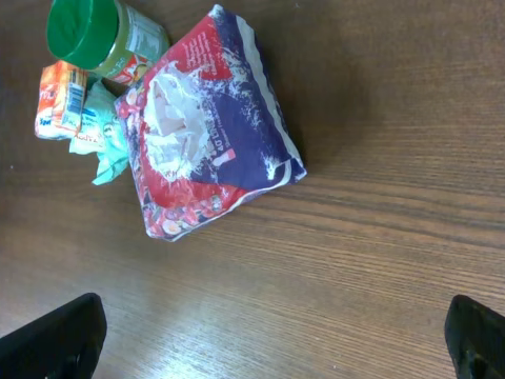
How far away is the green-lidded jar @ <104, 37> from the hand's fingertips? 27.1 centimetres.
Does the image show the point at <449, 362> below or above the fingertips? Below.
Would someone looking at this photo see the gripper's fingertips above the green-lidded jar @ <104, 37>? No.
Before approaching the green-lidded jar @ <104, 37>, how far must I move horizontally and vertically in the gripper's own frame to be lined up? Left: 13.5 centimetres, up: 6.9 centimetres.
